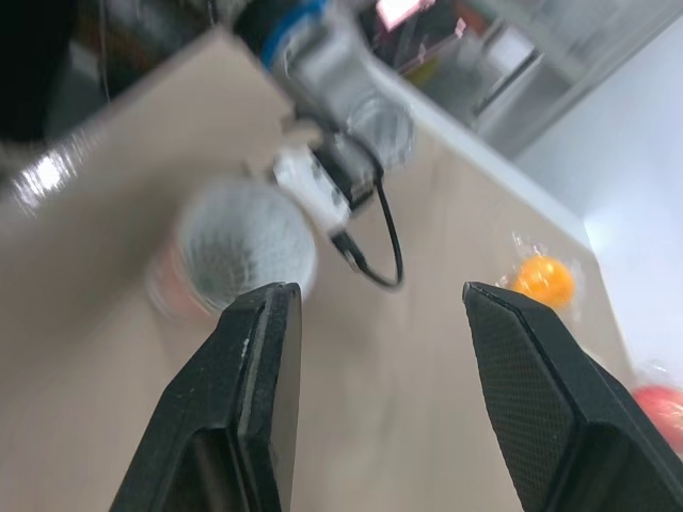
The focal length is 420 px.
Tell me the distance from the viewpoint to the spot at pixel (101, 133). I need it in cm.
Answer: 34.2 centimetres or so.
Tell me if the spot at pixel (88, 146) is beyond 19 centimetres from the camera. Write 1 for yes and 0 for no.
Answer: 1
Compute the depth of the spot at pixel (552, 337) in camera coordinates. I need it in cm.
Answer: Roughly 7.1 centimetres.
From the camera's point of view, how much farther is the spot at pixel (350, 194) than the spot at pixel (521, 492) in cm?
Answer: Approximately 20.5 centimetres.
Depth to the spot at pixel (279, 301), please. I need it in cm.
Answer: 8.1 centimetres.
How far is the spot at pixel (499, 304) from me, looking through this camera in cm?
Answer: The camera is 8.3 centimetres from the spot at pixel (499, 304).
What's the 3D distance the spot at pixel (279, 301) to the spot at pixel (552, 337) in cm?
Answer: Somewhere around 4.9 centimetres.
